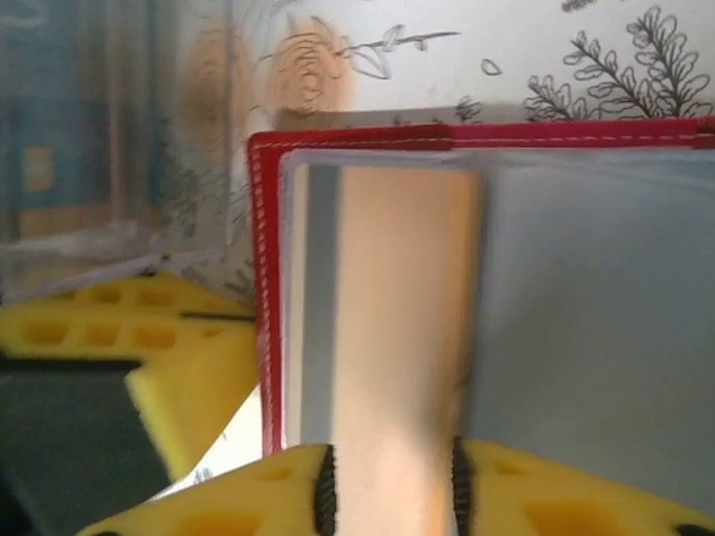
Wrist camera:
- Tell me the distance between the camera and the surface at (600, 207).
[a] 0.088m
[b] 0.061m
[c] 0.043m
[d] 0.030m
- [a]
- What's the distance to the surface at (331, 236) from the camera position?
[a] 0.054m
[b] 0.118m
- [b]
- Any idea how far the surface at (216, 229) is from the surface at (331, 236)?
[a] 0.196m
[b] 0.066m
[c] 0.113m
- [b]
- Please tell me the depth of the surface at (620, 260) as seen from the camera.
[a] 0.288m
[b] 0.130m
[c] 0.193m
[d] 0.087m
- [d]
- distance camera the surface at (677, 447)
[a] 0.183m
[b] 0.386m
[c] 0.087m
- [c]
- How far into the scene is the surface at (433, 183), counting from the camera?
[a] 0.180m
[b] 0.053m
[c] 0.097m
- [c]
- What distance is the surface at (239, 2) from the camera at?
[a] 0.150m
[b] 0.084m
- [a]
